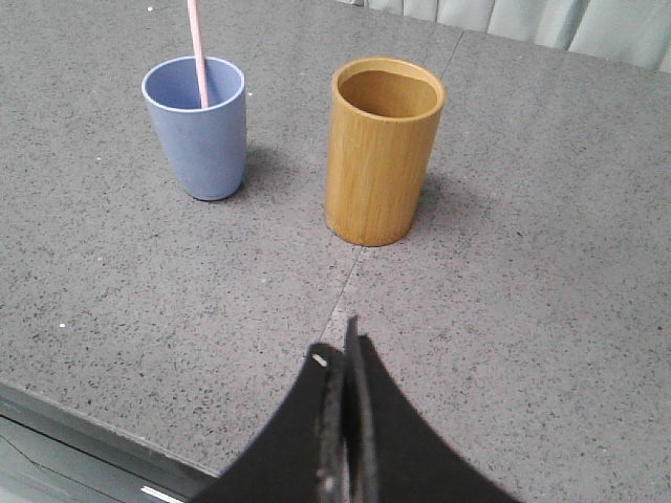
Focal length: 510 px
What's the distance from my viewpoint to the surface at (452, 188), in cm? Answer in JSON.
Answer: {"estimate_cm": 49.6}
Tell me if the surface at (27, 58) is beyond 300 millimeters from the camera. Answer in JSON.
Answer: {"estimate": true}
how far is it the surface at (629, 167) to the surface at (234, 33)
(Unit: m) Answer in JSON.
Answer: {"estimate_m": 0.495}
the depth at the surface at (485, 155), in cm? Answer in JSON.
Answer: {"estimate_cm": 53.2}
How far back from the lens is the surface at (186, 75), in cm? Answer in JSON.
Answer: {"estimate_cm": 43.5}
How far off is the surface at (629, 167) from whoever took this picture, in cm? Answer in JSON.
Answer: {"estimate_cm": 53.0}
